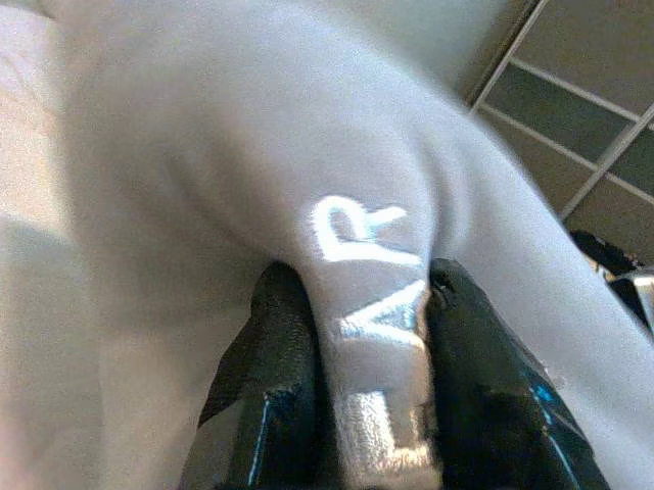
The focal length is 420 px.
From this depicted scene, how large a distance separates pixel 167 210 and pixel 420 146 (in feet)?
0.199

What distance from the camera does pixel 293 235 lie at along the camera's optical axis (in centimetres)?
7.3

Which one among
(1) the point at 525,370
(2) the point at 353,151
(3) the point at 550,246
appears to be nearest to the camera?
(1) the point at 525,370

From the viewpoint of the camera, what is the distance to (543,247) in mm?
107

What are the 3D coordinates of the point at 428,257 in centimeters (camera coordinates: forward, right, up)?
(7.9, 1.9, -0.2)

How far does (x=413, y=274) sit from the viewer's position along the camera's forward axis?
0.073m

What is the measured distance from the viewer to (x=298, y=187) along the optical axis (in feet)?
0.251

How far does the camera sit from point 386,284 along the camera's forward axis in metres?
0.070

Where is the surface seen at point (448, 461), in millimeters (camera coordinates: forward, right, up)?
(61, 17, -32)

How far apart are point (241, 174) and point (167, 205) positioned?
0.090 ft

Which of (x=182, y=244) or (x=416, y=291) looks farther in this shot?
(x=182, y=244)

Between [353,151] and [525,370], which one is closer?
[525,370]

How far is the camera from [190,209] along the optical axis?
9.1 centimetres

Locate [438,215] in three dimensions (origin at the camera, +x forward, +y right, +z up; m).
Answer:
(0.095, 0.025, 0.007)

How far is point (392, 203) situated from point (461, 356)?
0.101 feet

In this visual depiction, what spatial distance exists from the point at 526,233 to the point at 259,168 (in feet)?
0.232

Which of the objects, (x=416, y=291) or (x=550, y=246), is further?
(x=550, y=246)

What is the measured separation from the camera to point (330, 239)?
0.237 ft

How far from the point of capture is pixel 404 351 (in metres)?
0.066

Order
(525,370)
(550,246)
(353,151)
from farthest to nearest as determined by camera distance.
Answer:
(550,246) → (353,151) → (525,370)

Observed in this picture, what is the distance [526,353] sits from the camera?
6.5 centimetres

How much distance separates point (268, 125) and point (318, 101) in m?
0.014
